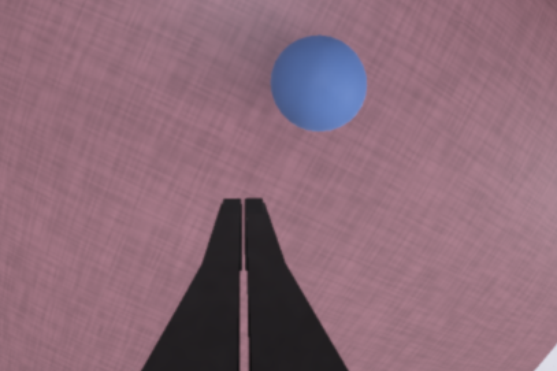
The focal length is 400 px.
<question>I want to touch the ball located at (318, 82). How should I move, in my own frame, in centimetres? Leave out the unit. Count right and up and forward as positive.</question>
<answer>[+2.7, +5.1, +1.0]</answer>
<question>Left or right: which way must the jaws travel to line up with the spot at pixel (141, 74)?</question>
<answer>left</answer>
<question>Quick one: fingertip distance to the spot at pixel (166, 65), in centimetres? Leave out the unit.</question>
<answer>8.1</answer>
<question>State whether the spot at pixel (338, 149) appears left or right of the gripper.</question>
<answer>right</answer>
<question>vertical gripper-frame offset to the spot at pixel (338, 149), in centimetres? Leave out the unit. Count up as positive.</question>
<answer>+1.3</answer>
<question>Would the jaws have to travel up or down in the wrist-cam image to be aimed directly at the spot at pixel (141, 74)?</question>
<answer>up</answer>
